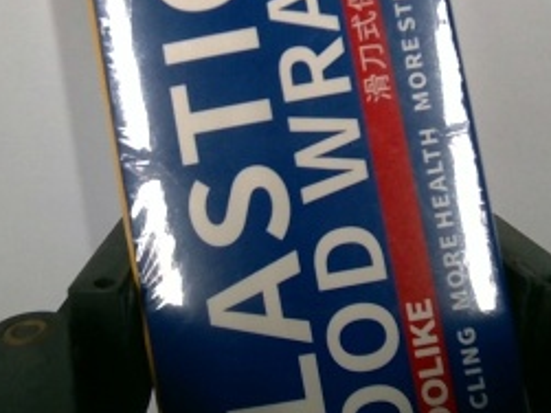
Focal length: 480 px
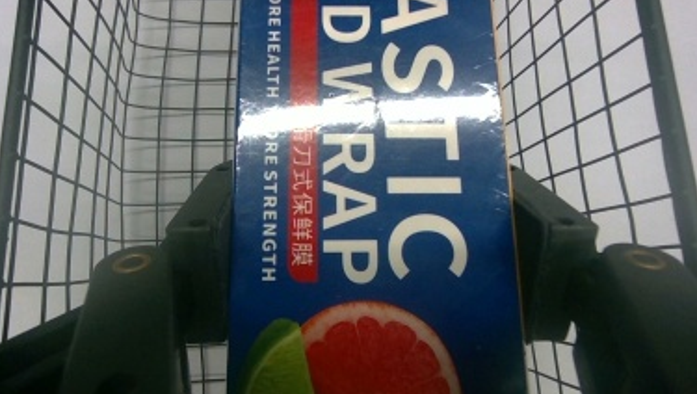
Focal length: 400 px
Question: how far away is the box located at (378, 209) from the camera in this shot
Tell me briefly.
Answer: That's 6.4 centimetres.

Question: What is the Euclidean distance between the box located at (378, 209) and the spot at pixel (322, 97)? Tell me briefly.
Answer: That's roughly 2.1 centimetres.

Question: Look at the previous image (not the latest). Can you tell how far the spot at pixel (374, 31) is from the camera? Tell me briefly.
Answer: 6.7 centimetres, roughly.

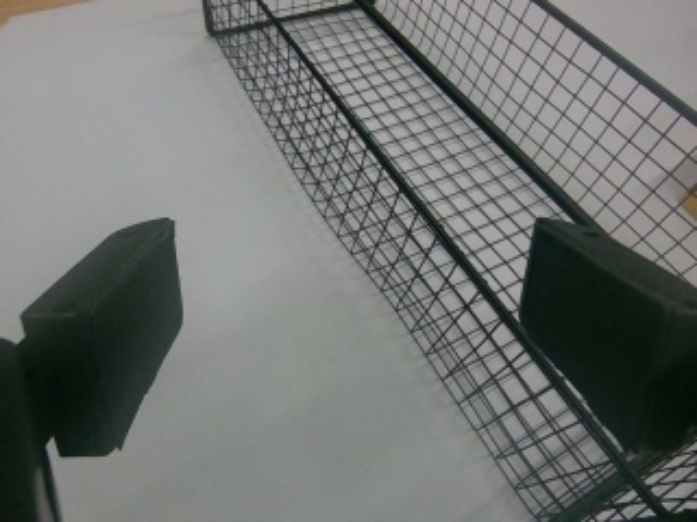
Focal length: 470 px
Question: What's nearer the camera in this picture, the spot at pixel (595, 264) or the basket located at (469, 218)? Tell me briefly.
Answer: I'd say the spot at pixel (595, 264).

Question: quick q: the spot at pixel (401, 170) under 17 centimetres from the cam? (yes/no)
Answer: no

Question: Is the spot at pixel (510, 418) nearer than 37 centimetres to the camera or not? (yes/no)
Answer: yes

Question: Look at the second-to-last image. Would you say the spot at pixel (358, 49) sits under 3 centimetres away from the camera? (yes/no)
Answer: no

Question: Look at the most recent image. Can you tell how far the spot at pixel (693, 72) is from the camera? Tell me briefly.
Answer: 39.8 centimetres, roughly.

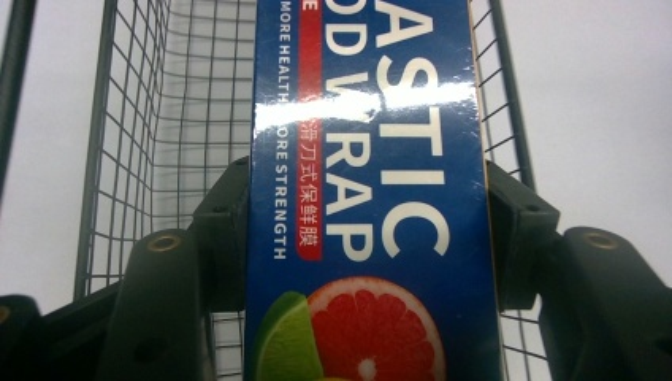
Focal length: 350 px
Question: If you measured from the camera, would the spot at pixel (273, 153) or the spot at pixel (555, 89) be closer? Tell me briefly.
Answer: The spot at pixel (273, 153) is closer.

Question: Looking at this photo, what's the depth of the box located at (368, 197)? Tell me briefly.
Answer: Roughly 6.4 centimetres.

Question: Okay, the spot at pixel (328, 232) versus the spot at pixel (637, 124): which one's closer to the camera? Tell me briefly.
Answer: The spot at pixel (328, 232) is closest.

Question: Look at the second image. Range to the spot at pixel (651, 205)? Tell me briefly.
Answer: 18.1 centimetres, roughly.

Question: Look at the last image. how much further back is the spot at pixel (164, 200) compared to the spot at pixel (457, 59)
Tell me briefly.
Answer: My estimate is 10.8 centimetres.

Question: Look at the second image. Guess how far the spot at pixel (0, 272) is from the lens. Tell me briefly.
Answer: It's 7.6 centimetres away.

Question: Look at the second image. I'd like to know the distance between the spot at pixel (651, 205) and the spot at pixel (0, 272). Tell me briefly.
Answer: Close to 22.7 centimetres.

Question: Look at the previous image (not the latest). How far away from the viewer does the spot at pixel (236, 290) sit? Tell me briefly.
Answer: The spot at pixel (236, 290) sits about 23.9 centimetres away.

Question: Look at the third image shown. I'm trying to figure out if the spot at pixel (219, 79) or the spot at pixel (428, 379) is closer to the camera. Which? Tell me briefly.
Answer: Looks like the spot at pixel (428, 379).

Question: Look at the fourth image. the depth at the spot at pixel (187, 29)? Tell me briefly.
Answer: I'd say 19.9 centimetres.

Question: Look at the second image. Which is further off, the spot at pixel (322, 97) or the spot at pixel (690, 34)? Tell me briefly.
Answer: That's the spot at pixel (690, 34).

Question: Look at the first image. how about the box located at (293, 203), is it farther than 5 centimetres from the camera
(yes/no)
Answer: yes

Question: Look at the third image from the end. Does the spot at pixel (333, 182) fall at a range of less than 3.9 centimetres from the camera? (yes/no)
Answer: no

